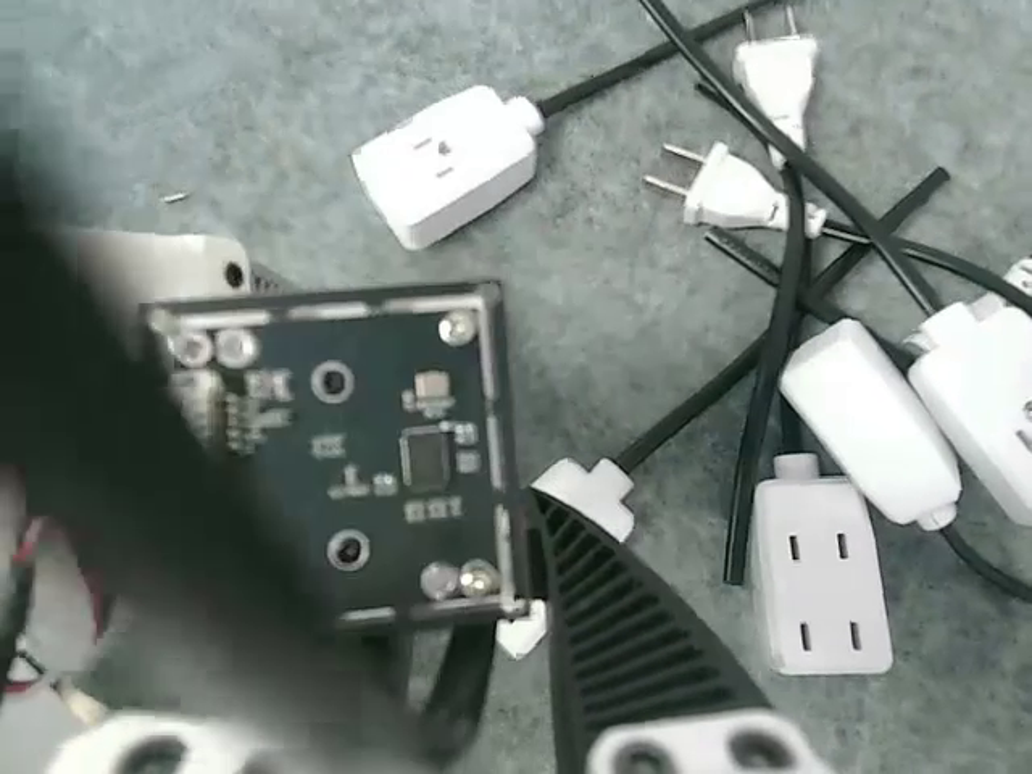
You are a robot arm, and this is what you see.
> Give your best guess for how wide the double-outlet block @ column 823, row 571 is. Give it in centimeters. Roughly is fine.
Somewhere near 3 centimeters.
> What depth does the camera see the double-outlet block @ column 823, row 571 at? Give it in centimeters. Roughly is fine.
The double-outlet block @ column 823, row 571 sits about 18 centimeters away.
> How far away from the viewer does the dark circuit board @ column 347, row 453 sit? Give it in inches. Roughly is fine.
Around 4 inches.
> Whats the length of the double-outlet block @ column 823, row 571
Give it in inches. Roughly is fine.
Roughly 2 inches at its longest.
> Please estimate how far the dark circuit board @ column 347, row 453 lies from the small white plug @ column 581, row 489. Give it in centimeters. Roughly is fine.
It's about 11 centimeters.
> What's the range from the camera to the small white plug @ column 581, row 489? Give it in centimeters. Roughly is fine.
Estimated at 20 centimeters.
